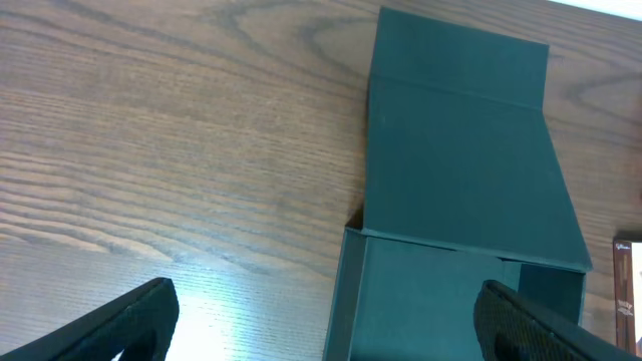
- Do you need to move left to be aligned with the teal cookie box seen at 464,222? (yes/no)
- No
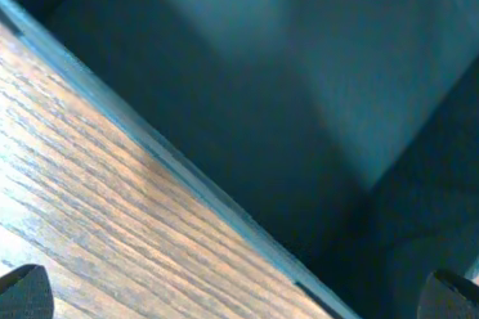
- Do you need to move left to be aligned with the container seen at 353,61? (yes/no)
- No
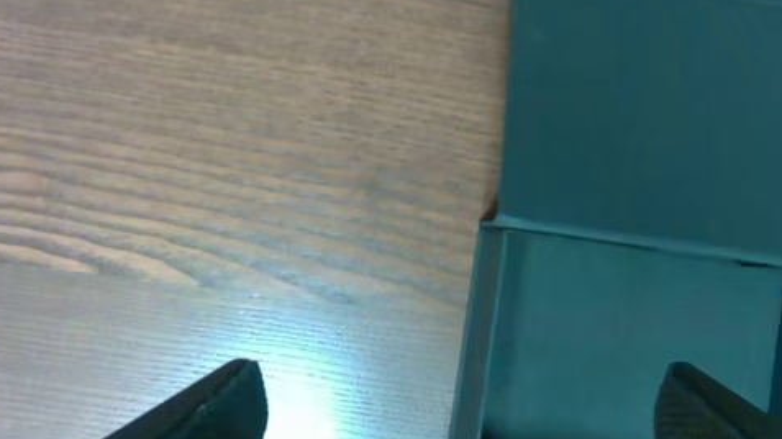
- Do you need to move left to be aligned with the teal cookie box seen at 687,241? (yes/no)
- No
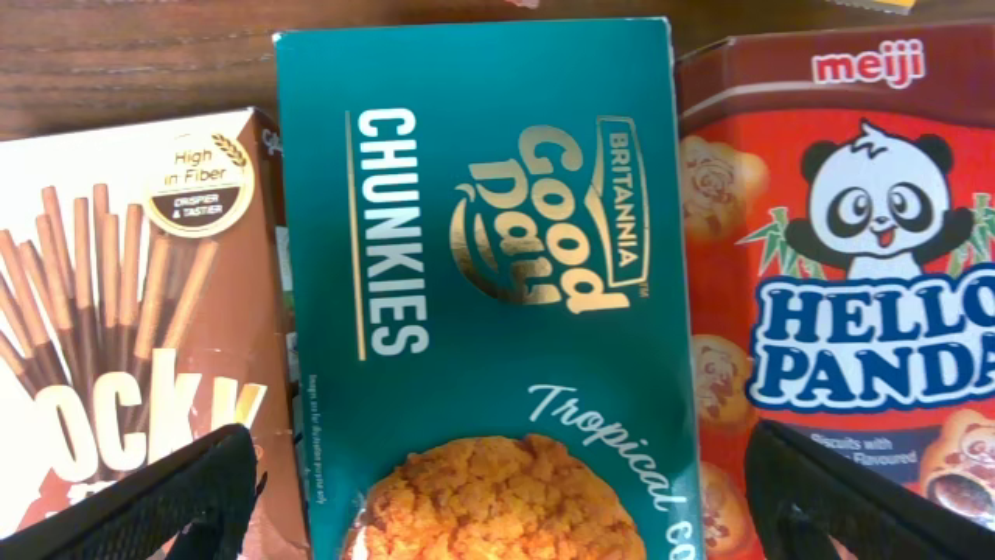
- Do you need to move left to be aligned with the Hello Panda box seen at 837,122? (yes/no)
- No
